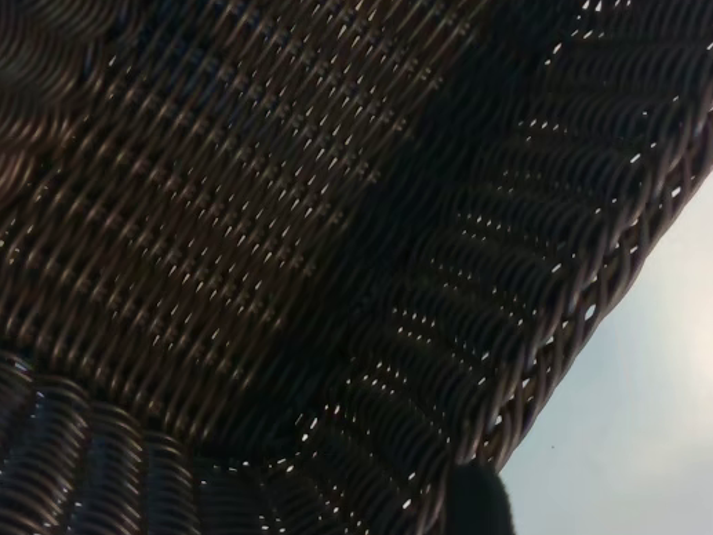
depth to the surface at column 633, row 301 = 16.6 inches
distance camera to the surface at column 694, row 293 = 16.9 inches
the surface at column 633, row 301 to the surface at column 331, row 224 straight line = 8.1 inches
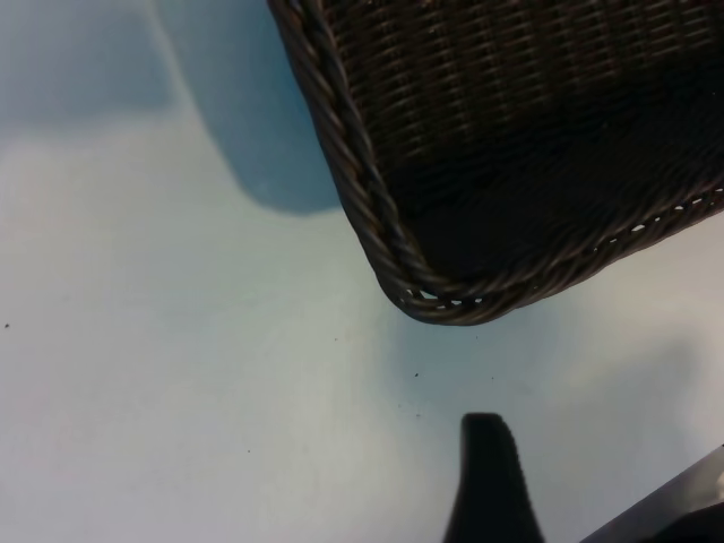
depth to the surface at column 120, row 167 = 12.5 inches
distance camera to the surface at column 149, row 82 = 12.3 inches
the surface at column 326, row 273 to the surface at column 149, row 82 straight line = 5.8 inches
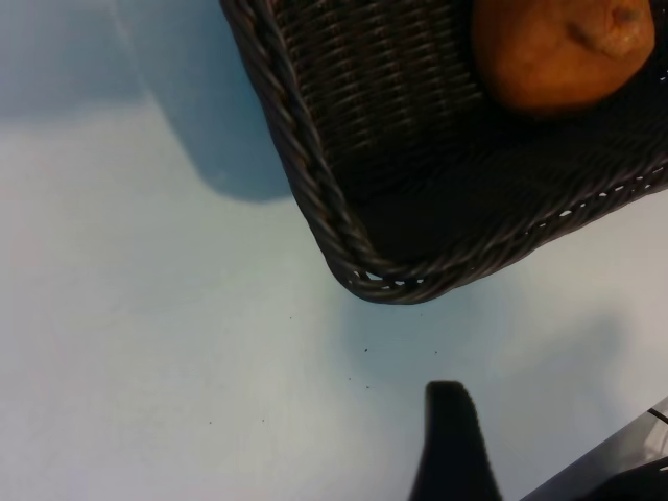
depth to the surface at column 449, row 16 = 13.7 inches
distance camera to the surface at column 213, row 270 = 13.9 inches
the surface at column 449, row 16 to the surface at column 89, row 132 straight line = 9.1 inches
